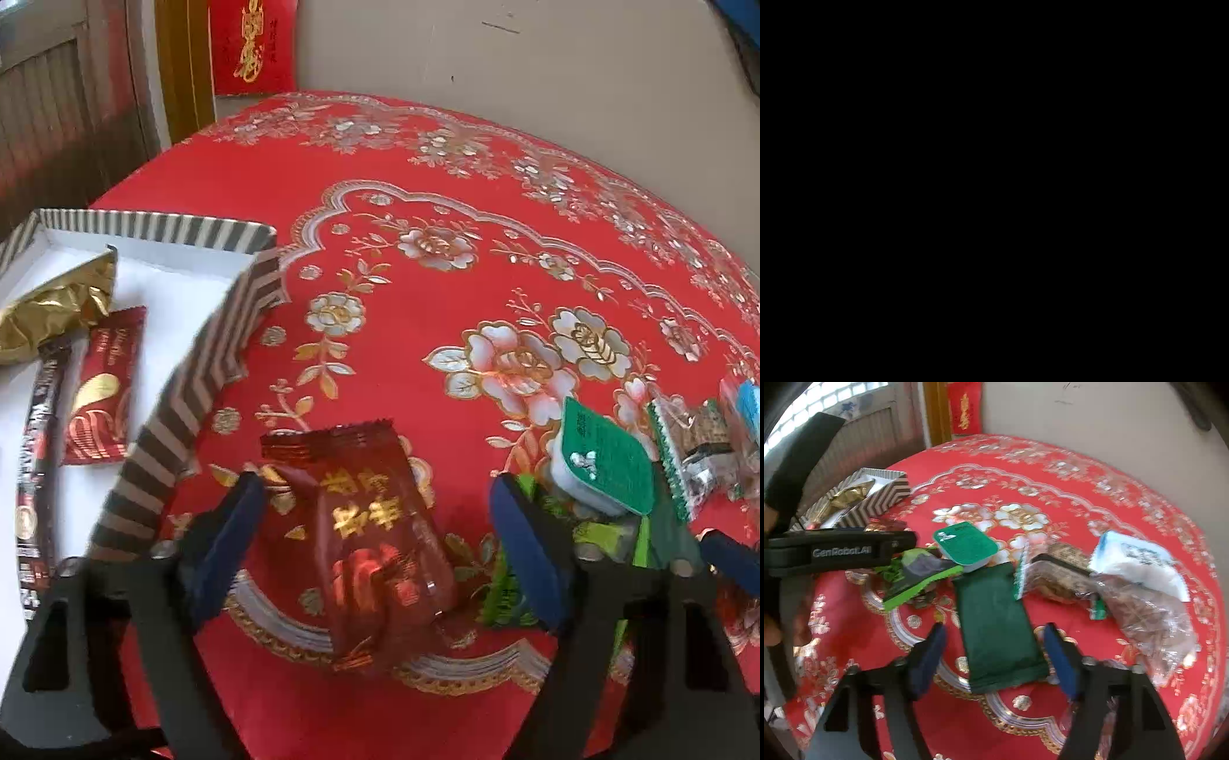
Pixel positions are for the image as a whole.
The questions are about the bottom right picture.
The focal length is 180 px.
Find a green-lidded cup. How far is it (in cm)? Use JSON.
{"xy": [968, 548], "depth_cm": 14.4}
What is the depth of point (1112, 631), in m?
0.119
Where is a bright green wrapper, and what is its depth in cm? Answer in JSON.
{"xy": [917, 579], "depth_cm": 11.0}
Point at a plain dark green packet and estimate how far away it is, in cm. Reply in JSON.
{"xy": [999, 629], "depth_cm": 11.8}
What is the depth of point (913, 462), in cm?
33.1
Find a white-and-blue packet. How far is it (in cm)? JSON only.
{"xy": [1138, 564], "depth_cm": 8.4}
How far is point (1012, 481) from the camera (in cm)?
24.4
